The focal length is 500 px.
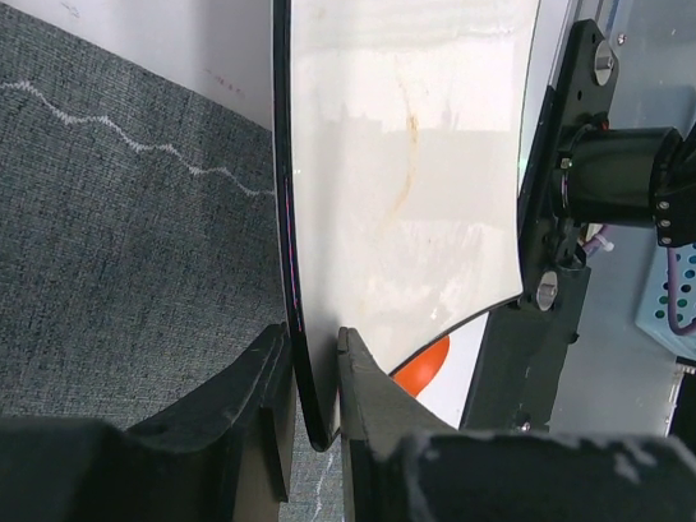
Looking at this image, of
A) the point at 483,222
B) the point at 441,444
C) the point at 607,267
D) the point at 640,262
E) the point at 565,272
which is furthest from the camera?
the point at 640,262

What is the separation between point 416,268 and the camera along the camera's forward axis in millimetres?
206

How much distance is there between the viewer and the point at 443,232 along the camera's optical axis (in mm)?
223

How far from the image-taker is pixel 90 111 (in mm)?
141

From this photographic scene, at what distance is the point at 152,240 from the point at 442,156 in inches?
4.88

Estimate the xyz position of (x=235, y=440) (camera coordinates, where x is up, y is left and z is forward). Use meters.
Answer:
(-0.024, 0.015, 0.064)

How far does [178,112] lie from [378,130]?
0.219 feet

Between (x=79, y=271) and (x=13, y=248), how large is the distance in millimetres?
18

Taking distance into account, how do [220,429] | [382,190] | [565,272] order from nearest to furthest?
[220,429], [382,190], [565,272]

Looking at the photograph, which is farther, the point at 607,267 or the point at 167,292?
the point at 607,267

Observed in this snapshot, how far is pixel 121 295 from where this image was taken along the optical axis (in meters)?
0.15

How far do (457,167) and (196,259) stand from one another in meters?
0.12

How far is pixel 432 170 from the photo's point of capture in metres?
0.21

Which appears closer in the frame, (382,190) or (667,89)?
(382,190)

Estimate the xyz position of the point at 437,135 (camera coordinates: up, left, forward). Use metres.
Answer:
(0.052, -0.037, 0.212)

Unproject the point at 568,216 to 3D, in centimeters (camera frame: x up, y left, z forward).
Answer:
(2.9, -14.6, 33.6)

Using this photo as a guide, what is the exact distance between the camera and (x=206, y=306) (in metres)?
0.17

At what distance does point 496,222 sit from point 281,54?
18.0 centimetres

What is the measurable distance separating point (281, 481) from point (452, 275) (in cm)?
15.1

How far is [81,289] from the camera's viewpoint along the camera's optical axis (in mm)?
145

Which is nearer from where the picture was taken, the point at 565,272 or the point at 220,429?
the point at 220,429

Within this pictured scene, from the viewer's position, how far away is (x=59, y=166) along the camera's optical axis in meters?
0.14

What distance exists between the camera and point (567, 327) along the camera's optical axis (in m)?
0.40
